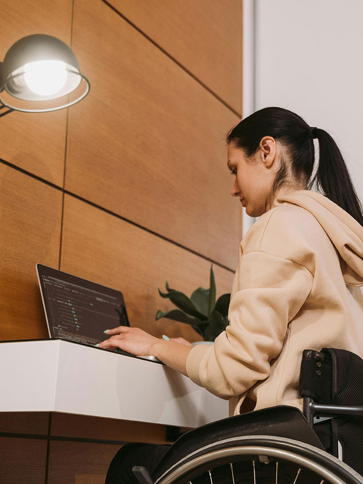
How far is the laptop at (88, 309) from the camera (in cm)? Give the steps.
Edge pixels: (40, 293), (129, 323)
Actual size ≈ 26.0 cm
Size in the image = √((129 − 40)² + (323 − 293)²) = 94 px
Focal length ≈ 650 px
Depth = focal length × actual size / size in the image = 650 × 26.0 / 94 = 179.8 cm
